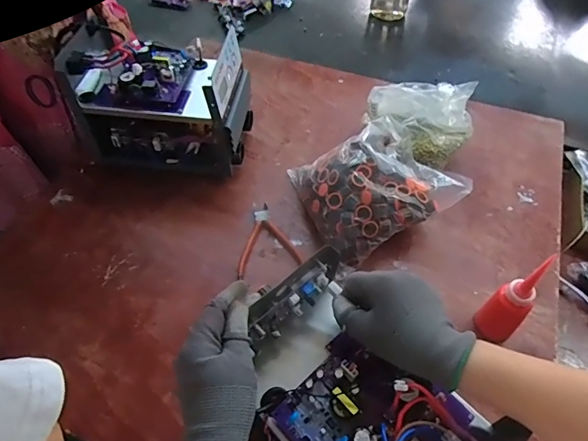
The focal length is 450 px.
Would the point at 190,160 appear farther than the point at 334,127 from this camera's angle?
No

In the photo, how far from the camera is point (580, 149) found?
84.7cm

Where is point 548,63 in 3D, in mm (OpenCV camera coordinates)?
(591, -364, 1036)

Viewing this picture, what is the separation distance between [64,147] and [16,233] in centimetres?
23.1

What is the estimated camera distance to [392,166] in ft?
2.052

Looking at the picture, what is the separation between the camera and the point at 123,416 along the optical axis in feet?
1.694

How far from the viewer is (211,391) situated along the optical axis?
12.88 inches

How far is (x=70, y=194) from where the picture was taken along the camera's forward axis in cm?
71.1

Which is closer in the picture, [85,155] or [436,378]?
[436,378]

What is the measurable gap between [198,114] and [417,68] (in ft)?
2.162

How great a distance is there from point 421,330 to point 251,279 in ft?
1.000

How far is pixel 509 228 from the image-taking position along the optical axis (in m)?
0.695

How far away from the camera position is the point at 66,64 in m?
0.635

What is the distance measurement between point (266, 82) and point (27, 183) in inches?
19.14

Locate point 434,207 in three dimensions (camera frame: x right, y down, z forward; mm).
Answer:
(204, -19, 651)

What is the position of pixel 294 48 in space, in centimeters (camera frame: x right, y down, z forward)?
(0.2, -42.5, 110.5)

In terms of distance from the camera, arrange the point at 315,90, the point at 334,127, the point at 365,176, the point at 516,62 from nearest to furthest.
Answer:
1. the point at 365,176
2. the point at 334,127
3. the point at 315,90
4. the point at 516,62

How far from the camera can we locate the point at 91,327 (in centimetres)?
58.6

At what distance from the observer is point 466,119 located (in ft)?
2.310

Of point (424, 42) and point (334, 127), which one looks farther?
point (424, 42)

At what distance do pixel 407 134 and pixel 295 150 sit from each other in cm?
20.0

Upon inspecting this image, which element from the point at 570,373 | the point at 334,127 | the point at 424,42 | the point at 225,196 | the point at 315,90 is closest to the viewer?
the point at 570,373

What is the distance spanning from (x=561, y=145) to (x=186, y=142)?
26.44 inches
